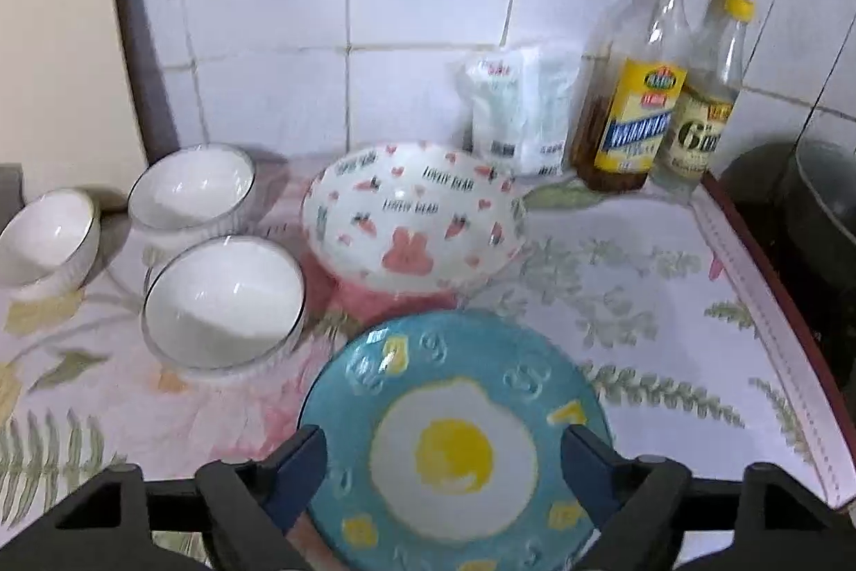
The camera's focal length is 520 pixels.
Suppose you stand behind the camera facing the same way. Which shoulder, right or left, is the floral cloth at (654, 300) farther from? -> left
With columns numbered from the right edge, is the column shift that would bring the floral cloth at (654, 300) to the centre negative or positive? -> positive
